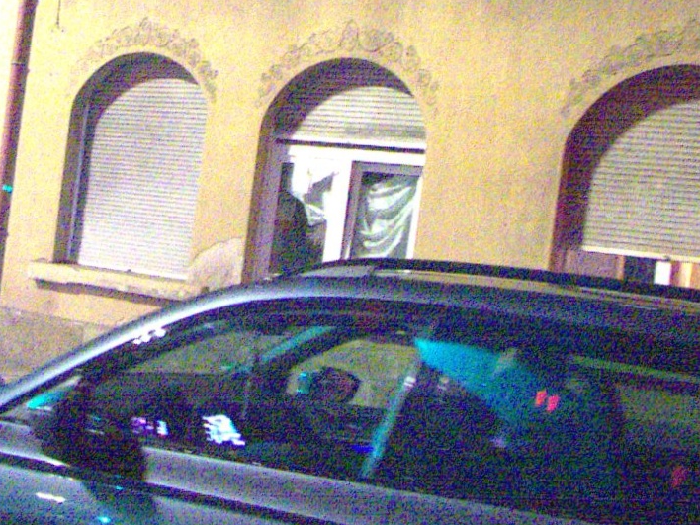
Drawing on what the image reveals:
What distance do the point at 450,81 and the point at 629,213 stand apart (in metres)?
1.49

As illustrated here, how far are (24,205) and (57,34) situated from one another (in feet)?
4.83

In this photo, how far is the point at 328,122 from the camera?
304 inches

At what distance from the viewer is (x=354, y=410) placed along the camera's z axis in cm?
363

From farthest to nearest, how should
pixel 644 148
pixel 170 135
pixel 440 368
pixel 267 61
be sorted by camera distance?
pixel 170 135, pixel 267 61, pixel 644 148, pixel 440 368

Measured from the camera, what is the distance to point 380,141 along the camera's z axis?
758 centimetres

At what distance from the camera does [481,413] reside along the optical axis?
2167 millimetres

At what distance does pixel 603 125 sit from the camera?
23.5 ft

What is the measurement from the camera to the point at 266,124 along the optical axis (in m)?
7.71

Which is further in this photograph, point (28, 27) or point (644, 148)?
point (28, 27)

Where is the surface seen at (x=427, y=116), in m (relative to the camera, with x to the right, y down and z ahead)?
(0.53, -1.01, 7.26)

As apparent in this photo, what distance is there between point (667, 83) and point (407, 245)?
81.6 inches

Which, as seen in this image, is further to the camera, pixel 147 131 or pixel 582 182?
pixel 147 131

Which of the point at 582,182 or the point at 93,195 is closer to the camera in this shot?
the point at 582,182

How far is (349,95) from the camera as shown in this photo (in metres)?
7.67

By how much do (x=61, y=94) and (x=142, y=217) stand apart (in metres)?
1.27

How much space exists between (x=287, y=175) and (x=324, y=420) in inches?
185

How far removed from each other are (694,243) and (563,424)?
515 centimetres

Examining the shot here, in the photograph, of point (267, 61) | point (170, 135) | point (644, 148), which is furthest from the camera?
point (170, 135)

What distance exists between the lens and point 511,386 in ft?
7.68

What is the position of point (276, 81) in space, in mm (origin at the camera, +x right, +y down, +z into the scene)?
(-583, -1352, 7610)

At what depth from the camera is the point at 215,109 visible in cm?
777

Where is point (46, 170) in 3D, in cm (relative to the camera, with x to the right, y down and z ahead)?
(-264, -78, 823)
